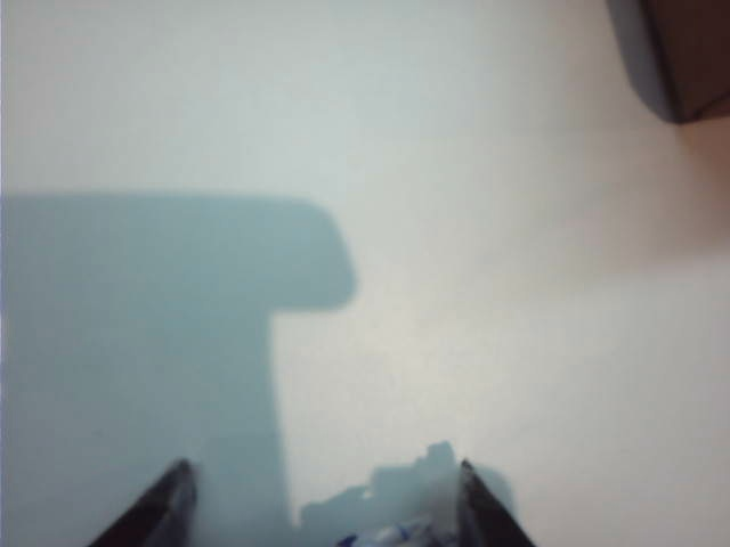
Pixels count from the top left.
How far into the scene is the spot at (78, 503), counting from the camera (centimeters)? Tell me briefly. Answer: From the viewpoint of this photo, the spot at (78, 503) is 10.6 cm away.
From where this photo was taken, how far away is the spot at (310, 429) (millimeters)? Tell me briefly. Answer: The distance from the camera to the spot at (310, 429) is 112 mm.
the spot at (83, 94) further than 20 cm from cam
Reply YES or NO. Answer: NO
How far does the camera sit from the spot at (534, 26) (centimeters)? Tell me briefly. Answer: From where the picture was taken, the spot at (534, 26) is about 12.6 cm away.
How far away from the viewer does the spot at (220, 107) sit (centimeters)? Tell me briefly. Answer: Measured from the camera, the spot at (220, 107) is 11.8 cm away.
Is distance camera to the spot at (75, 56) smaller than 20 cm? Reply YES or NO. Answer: YES
